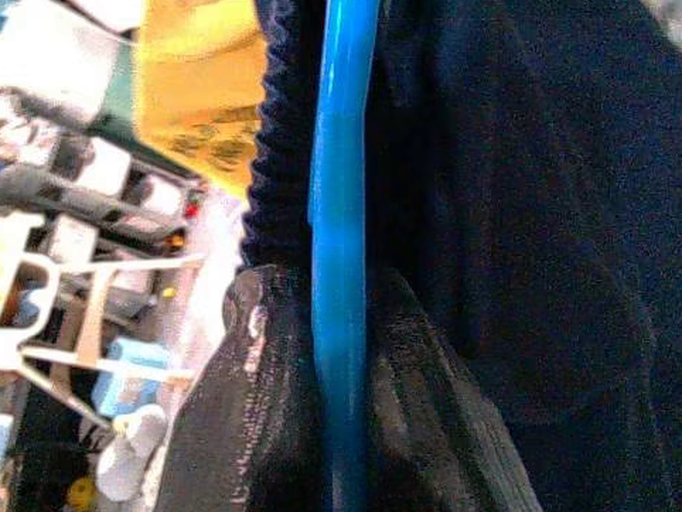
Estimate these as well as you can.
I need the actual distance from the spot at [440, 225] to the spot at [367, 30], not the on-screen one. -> 3.8 cm
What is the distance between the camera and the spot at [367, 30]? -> 7.8 cm
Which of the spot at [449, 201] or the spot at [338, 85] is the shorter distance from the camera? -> the spot at [338, 85]
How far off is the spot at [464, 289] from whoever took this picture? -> 10.2 cm
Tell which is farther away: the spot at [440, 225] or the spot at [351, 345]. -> the spot at [440, 225]
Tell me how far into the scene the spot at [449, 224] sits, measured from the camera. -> 10.2 cm
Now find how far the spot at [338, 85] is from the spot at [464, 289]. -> 4.4 cm
